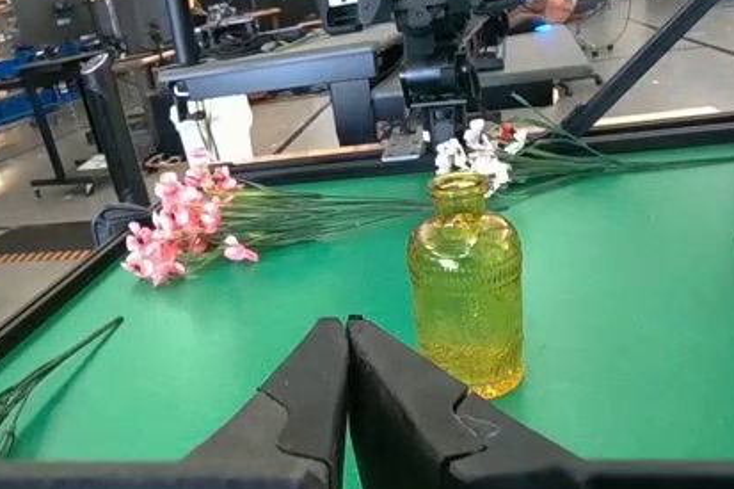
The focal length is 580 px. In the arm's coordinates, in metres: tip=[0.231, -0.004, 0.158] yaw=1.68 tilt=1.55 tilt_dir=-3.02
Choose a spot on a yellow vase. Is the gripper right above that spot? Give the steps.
Yellow vase: at (464, 251)
Going straight down, the gripper lands: below the picture
Error right in the picture ≈ 0.070 m
Error up in the picture ≈ 0.191 m
Picture right, in the arm's axes = (cos(yaw), sin(yaw)) = (cos(1.68), sin(1.68)) = (-0.109, 0.994)
Picture up, in the arm's axes = (-sin(yaw), cos(yaw)) = (-0.994, -0.109)
Move = error right × picture right + error up × picture up = 0.070 × (-0.109, 0.994) + 0.191 × (-0.994, -0.109) = (-0.197, 0.049) m
Goal = tip + move = (0.231, -0.004) + (-0.197, 0.049) = (0.034, 0.045) m
Distance to move = √((-0.197)² + 0.049²) = 0.203 m
Lined up (within 0.02 m)? 0.203 ≥ 0.02, so no
